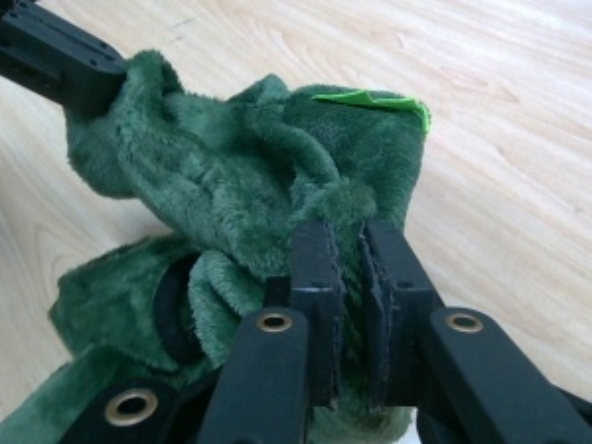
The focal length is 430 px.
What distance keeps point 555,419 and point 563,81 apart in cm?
31.9

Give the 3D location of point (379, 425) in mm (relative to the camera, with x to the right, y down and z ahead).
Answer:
(17, 42, 88)

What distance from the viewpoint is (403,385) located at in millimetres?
76

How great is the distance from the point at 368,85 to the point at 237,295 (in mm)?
247

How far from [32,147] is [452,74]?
298mm

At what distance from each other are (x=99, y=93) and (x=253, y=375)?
5.39 inches

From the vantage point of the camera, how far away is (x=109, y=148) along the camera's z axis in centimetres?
16.0

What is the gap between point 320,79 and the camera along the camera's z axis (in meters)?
0.316

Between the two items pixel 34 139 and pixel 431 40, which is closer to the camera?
pixel 34 139

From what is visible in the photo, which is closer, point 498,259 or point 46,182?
point 498,259

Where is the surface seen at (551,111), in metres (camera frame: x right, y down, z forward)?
(0.169, -0.073, 0.279)

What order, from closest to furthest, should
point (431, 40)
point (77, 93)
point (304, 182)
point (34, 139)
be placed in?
1. point (304, 182)
2. point (77, 93)
3. point (34, 139)
4. point (431, 40)

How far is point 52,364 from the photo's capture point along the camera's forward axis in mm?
197

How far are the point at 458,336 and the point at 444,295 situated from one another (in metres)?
0.149

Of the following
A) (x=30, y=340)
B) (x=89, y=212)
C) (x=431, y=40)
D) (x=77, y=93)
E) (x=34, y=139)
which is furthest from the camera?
(x=431, y=40)

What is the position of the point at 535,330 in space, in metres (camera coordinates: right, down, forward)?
(0.108, 0.049, 0.190)

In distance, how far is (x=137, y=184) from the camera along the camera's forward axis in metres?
0.152

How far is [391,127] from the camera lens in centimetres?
12.9

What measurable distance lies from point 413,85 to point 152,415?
296mm

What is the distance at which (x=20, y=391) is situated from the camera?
0.191 meters

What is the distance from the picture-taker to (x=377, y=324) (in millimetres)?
78

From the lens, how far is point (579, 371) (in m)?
0.178

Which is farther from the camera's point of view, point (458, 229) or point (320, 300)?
point (458, 229)
